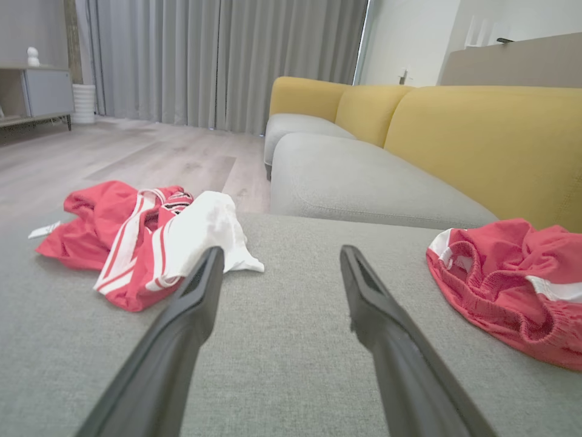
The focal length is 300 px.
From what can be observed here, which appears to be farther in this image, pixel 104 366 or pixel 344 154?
pixel 344 154

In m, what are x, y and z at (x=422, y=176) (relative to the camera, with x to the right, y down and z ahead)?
(0.429, -0.135, 0.984)

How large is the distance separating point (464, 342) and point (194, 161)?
7.030 feet

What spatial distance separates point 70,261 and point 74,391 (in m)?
0.145

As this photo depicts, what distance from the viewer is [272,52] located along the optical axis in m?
3.377

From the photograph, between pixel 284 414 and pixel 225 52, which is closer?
pixel 284 414

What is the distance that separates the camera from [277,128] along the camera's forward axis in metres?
1.898

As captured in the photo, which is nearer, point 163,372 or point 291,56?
point 163,372

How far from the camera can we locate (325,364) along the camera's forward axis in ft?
0.713

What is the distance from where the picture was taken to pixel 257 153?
8.799 feet

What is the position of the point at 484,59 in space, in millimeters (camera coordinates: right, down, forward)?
(927, -766, 1453)

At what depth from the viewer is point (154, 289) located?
233mm

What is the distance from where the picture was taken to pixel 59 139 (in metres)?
2.181

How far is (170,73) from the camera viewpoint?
335.2 centimetres

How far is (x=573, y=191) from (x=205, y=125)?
353.2 centimetres

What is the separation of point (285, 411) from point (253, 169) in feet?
6.710

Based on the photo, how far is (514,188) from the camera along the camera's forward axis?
79.6 centimetres

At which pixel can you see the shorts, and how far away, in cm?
(541, 291), 24.5 cm
